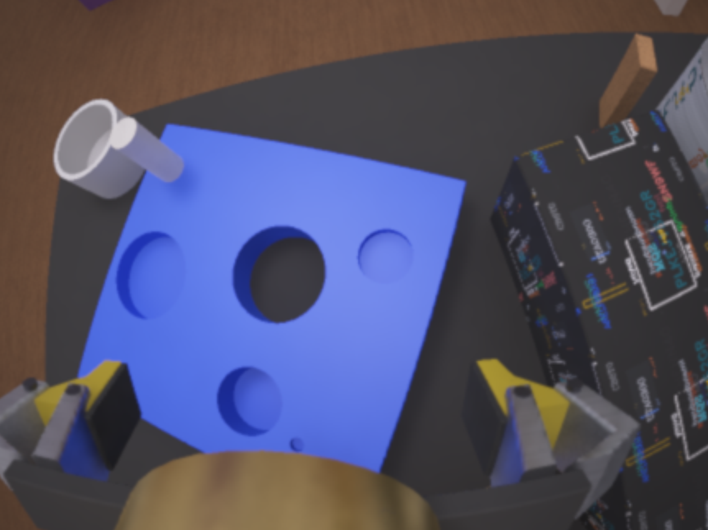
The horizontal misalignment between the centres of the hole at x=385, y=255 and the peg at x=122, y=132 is 14.5 cm.
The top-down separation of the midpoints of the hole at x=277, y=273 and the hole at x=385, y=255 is 5.7 cm.
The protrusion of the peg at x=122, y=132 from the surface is 5.1 cm.
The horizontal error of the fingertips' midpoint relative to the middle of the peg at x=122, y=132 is 16.8 cm.
